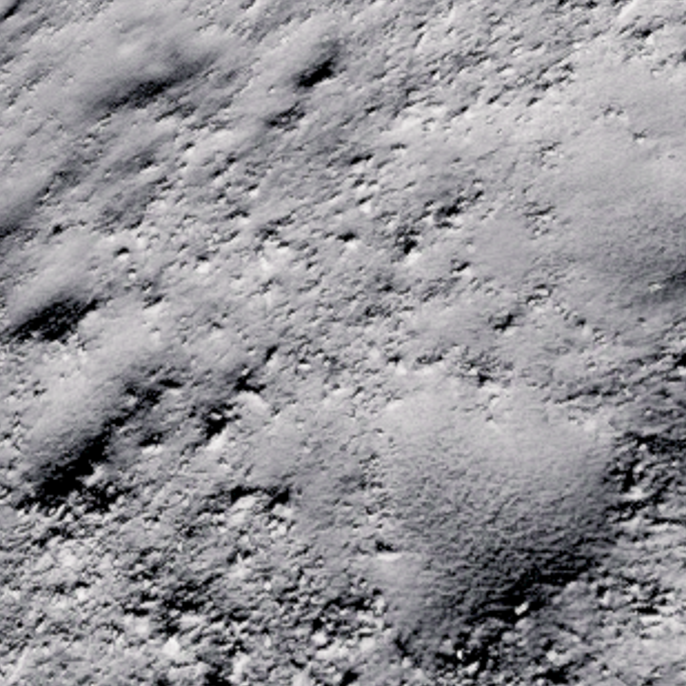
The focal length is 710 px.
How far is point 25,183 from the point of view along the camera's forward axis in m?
5.10

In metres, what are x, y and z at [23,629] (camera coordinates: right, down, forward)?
(-1.56, 1.35, 3.54)

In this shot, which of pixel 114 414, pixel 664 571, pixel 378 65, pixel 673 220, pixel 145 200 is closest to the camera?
pixel 664 571

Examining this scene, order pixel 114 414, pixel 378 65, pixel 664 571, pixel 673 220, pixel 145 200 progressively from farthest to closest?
1. pixel 145 200
2. pixel 378 65
3. pixel 114 414
4. pixel 673 220
5. pixel 664 571

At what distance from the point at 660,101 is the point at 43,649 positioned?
3.92 m

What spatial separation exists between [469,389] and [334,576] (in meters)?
0.96

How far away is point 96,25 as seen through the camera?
5672mm

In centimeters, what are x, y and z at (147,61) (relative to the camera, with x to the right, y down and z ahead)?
(-154, -222, 517)

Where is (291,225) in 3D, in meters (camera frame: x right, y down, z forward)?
(-0.30, -0.68, 3.99)

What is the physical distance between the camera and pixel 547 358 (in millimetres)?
3245

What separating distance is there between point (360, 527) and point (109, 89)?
388cm

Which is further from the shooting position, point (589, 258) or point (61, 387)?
point (61, 387)

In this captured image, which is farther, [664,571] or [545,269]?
[545,269]

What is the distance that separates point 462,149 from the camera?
150 inches

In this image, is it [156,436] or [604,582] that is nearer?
[604,582]

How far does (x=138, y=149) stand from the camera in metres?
4.76

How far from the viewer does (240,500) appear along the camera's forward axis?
3.44 m

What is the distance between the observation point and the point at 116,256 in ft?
14.4

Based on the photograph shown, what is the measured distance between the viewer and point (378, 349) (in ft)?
11.5

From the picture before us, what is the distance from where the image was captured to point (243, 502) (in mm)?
3434

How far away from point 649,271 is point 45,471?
315 cm

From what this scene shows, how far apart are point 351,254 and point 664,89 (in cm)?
171

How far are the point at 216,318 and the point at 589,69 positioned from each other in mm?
2372
